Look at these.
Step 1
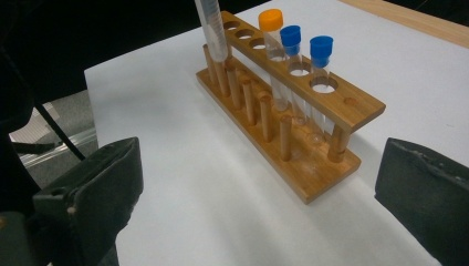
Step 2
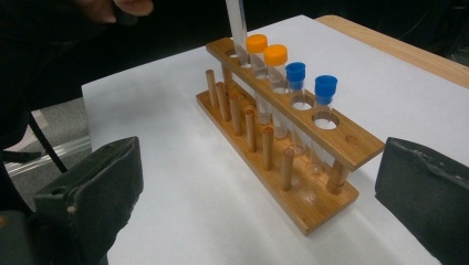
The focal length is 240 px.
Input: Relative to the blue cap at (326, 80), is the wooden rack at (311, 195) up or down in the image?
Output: down
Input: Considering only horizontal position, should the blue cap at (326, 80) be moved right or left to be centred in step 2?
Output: left
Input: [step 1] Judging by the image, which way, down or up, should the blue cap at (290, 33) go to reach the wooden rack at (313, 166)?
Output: down
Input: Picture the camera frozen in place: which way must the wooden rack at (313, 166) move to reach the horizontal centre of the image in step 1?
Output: left
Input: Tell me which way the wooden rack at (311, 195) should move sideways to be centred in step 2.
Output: left
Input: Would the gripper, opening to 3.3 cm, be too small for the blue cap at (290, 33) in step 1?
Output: no
